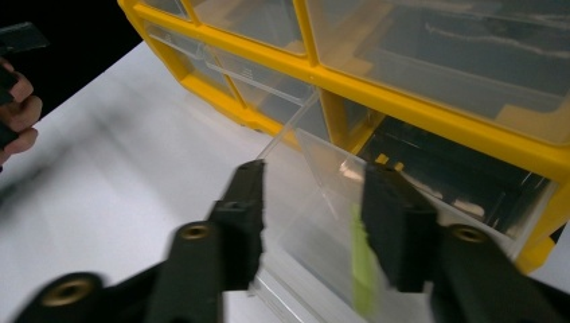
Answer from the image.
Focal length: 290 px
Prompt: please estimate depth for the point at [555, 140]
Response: 10.0 cm

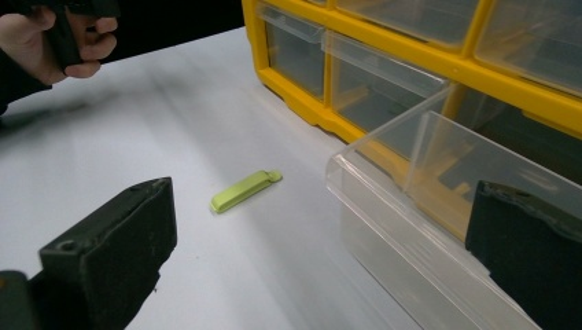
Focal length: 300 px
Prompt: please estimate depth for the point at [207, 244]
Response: 23.2 cm

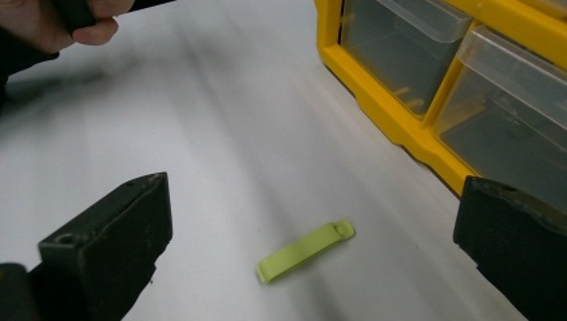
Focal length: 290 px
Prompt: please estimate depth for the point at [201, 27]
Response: 35.5 cm

